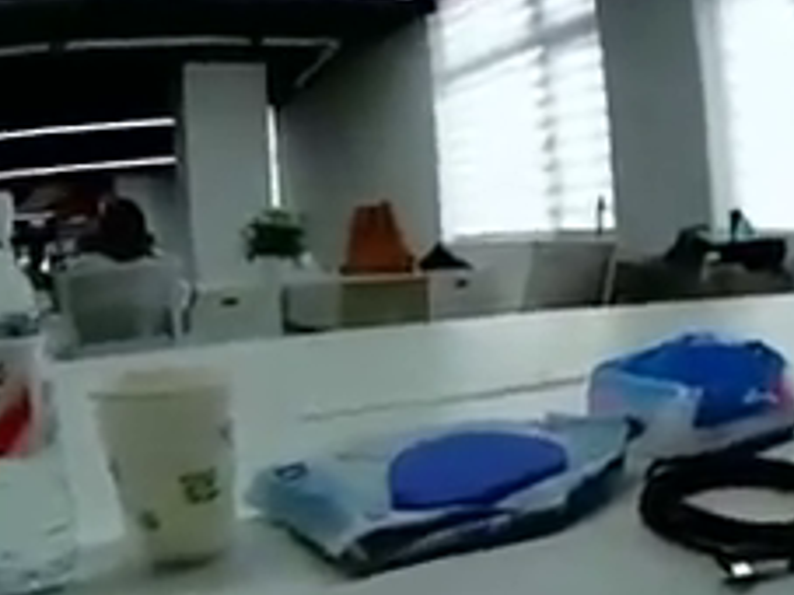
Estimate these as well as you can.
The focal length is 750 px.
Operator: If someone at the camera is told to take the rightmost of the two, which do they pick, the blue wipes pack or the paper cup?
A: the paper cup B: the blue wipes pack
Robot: B
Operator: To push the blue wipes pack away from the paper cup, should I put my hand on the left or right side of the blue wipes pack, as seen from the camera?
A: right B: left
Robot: B
